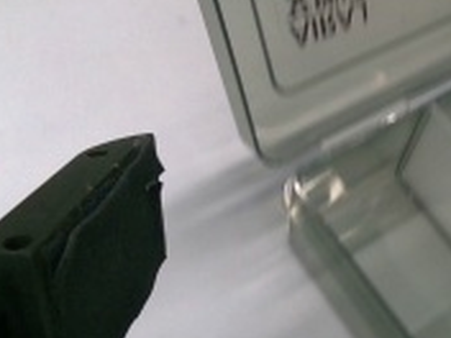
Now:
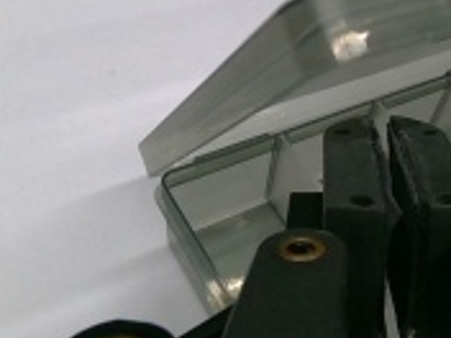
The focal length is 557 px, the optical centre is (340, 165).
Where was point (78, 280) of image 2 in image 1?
[188, 300]
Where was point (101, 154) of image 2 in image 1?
[187, 130]
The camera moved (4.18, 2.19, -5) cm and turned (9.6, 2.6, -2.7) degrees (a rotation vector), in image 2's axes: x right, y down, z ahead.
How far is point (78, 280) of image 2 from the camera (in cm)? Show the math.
Match in image 1: (188, 300)
Lens distortion: small
With the camera's turn undone = (188, 300) rotated by (-9.6, -2.6, 2.7) degrees = (142, 398)
Disparity in y = 398 - 280 = 118 px
Pixels from centre = 398 - 165 = 233 px
Depth = (focal length · move down - pixels from centre · move ahead) / disparity = (557 · 2.19 - 233 · (-5)) / 118 = (1219.83 - (-1165)) / 118 = 2384.83 / 118 = 20.2 cm
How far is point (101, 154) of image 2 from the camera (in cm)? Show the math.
Match in image 1: (187, 130)
Lens distortion: small
With the camera's turn undone = (187, 130) rotated by (-9.6, -2.6, 2.7) degrees = (159, 216)
Disparity in y = 216 - 154 = 62 px
Pixels from centre = 216 - 165 = 51 px
Depth = (focal length · move down - pixels from centre · move ahead) / disparity = (557 · 2.19 - 51 · (-5)) / 62 = (1219.83 - (-255)) / 62 = 1474.83 / 62 = 23.8 cm
